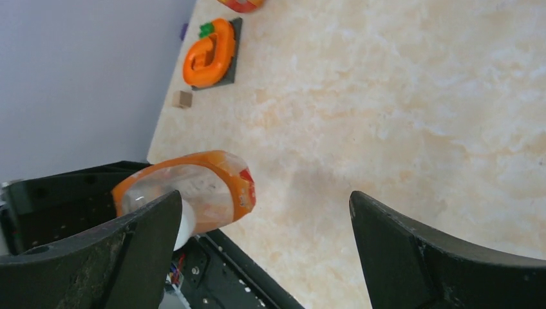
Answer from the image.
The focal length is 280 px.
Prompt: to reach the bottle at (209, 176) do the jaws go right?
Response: No

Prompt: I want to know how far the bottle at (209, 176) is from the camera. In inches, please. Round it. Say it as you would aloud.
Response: Eight inches

